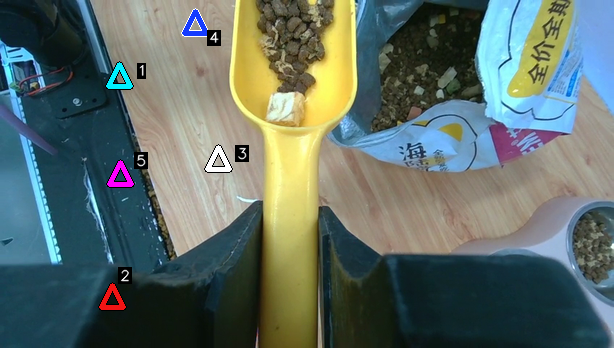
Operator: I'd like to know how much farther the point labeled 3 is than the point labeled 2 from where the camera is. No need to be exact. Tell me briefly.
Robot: By about 40 cm.
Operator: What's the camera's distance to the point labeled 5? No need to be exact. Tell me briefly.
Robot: That's 41 cm.
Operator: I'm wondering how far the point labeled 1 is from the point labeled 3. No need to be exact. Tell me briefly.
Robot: It comes to 20 cm.
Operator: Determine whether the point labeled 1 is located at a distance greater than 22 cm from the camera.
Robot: yes
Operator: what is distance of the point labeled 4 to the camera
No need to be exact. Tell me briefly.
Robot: It's about 49 cm away.
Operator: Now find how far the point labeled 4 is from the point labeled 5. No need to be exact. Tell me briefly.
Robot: Roughly 26 cm.
